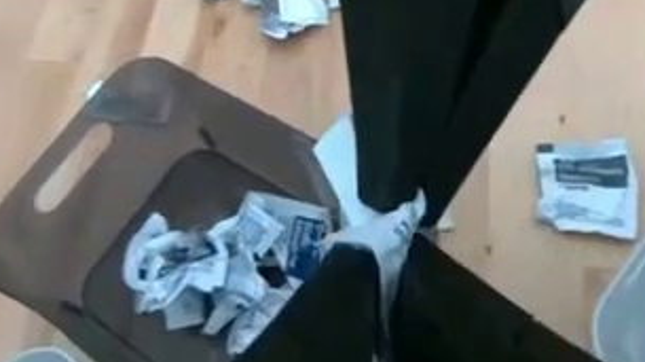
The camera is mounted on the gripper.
2 centimetres of clearance, enough for the small white packet near (588, 178)?
(A) No (B) Yes
Answer: A
How much distance separates the camera from the brown plastic tray?
(A) 84.5 centimetres (B) 42.1 centimetres (C) 169.6 centimetres
Answer: B
please estimate depth for the small white packet near (588, 178)
(A) 10.4 centimetres (B) 19.2 centimetres (C) 35.4 centimetres (D) 5.6 centimetres
Answer: C
